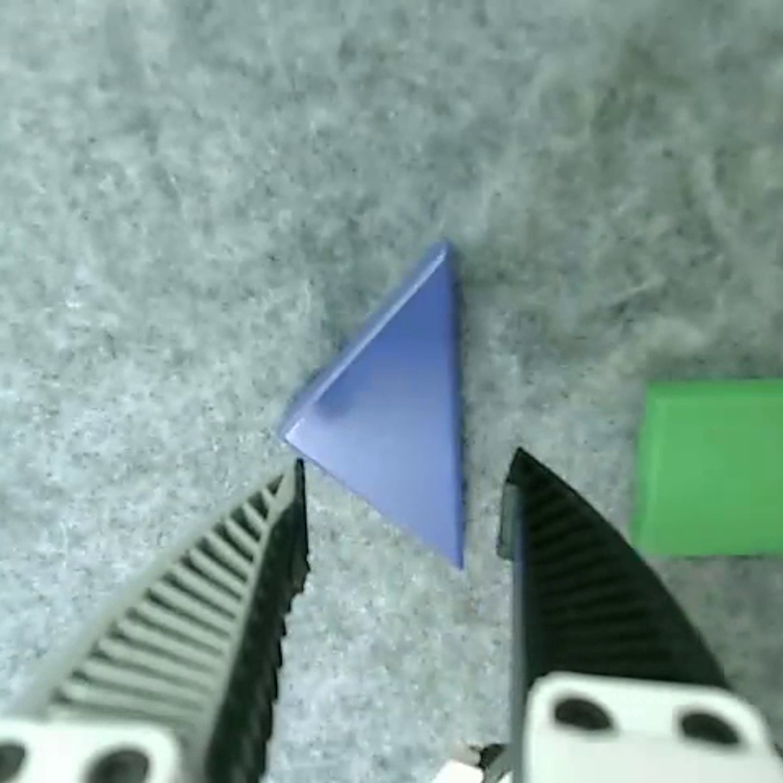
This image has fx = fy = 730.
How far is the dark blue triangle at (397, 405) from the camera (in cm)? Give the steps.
Actual span ≈ 3.3 cm
Endpoints: (288, 408), (460, 404)
Span in the image = √((460 − 288)² + (408 − 404)²) = 172 px
Depth = focal length × actual span ÷ span in the image = 730 × 3.3 ÷ 172 = 14.0 cm
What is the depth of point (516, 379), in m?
0.141
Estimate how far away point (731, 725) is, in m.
0.073
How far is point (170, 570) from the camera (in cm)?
9.8
